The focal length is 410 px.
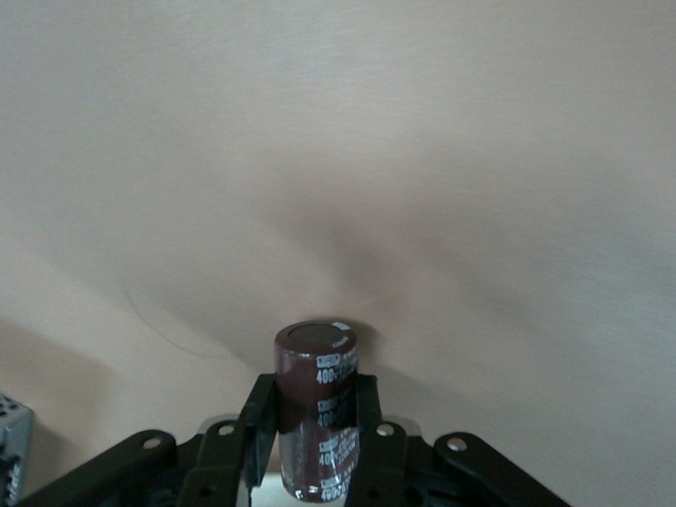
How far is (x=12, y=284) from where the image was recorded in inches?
7.64

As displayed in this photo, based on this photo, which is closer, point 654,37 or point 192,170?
point 654,37

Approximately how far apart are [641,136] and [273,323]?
5.97 inches

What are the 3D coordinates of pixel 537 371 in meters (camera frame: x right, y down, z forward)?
(0.078, 0.045, 0.161)

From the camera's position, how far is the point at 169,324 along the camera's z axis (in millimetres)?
185

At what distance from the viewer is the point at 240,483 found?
9.1 centimetres

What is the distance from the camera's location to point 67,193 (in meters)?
0.177

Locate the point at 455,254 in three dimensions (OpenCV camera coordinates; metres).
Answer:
(0.043, -0.002, 0.155)

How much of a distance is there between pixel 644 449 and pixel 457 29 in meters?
0.176

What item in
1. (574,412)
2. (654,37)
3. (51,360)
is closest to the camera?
(654,37)

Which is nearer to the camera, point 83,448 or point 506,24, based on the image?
point 506,24

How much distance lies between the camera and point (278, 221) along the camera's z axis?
0.164 metres

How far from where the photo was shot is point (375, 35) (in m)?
0.140

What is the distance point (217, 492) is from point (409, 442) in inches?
2.24

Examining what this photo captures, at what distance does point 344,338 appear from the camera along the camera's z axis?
0.496 ft

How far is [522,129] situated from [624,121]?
3.2 cm

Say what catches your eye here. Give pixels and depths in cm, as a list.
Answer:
- dark brown electrolytic capacitor (316,369): 13.8 cm

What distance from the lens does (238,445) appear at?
0.109m
